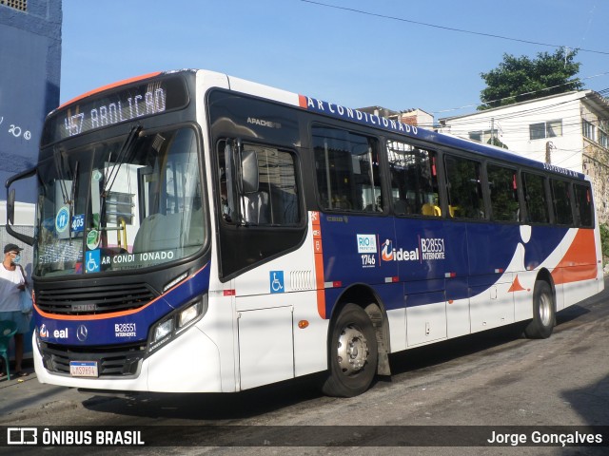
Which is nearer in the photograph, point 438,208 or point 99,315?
point 99,315

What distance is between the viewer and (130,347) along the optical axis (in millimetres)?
6121

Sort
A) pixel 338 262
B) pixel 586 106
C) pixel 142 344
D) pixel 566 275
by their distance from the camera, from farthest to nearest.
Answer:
1. pixel 586 106
2. pixel 566 275
3. pixel 338 262
4. pixel 142 344

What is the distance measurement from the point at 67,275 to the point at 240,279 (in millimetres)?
1751

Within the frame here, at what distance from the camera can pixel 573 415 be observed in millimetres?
6605

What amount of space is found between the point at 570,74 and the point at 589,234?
135 ft

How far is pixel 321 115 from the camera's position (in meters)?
7.86

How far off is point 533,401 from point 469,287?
127 inches

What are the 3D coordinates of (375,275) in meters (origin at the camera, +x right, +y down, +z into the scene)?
(0.87, 0.58, 8.19)

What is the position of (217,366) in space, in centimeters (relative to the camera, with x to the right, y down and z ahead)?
(-77, 122, 590)

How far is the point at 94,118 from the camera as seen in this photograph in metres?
6.91

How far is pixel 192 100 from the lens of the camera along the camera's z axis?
20.5 feet

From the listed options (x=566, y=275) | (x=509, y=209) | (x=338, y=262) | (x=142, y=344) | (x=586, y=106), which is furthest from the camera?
(x=586, y=106)

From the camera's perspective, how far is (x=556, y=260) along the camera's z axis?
13.6 m

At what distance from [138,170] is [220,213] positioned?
2.99 ft

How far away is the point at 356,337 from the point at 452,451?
254 centimetres

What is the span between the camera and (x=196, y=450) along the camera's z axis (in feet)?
18.5

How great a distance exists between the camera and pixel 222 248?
6.12 m

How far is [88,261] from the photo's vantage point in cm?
639

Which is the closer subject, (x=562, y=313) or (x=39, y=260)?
(x=39, y=260)

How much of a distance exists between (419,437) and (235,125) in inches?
133

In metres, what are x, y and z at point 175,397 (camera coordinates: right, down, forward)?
(-1.61, 2.12, 8.36)

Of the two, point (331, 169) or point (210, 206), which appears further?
point (331, 169)
